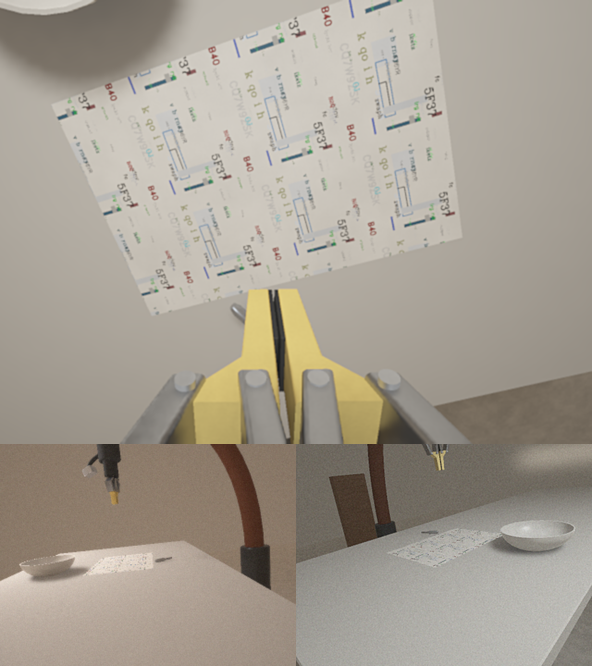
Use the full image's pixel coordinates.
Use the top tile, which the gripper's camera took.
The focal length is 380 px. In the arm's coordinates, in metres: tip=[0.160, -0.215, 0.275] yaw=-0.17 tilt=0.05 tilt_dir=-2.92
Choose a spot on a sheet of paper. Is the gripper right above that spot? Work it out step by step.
Sheet of paper: pixel (274, 154)
Where the gripper would land: (266, 169)
Offset right in the image ~ 0.006 m
Offset up in the image ~ 0.013 m
Image right, in the arm's axes = (cos(yaw), sin(yaw)) = (cos(-0.17), sin(-0.17)) = (0.986, -0.169)
Image up, in the arm's axes = (-sin(yaw), cos(yaw)) = (0.169, 0.986)
Move = offset right * image right + offset up * image up = 0.006 * (0.986, -0.169) + 0.013 * (0.169, 0.986) = (0.008, 0.012) m
Target = tip + move = (0.160, -0.215) + (0.008, 0.012) = (0.168, -0.203) m
Distance to move = sqrt(0.008**2 + 0.012**2) = 0.014 m
Lined up (within 0.02 m)? 0.014 < 0.02, so yes
